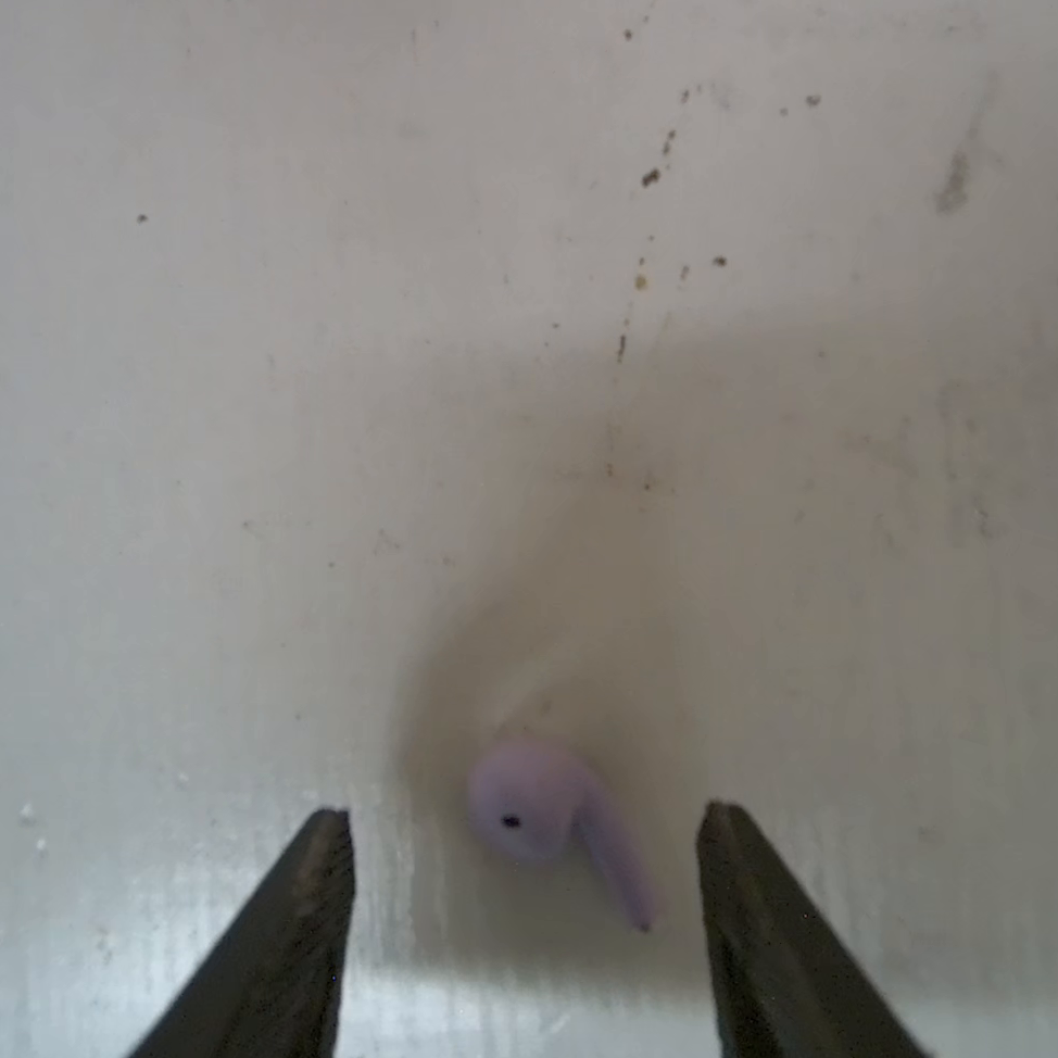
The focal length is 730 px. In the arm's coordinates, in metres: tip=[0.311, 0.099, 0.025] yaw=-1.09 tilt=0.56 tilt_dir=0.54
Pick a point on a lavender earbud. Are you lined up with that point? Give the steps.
Lavender earbud: pixel (541, 823)
Spot straight below the gripper: (523, 799)
Gap right in the picture: about 0.003 m
Gap up in the picture: about -0.004 m
Picture right, in the arm's axes = (cos(yaw), sin(yaw)) = (cos(-1.09), sin(-1.09)) = (0.462, -0.887)
Picture up, in the arm's axes = (-sin(yaw), cos(yaw)) = (0.887, 0.462)
Move = gap right * picture right + gap up * picture up = 0.003 * (0.462, -0.887) + (-0.004) * (0.887, 0.462) = (-0.002, -0.005) m
Target = tip + move = (0.311, 0.099) + (-0.002, -0.005) = (0.309, 0.094) m
Distance to move = sqrt((-0.002)^2 + (-0.005)^2) = 0.005 m
Lined up (within 0.02 m)? 0.005 < 0.02, so yes
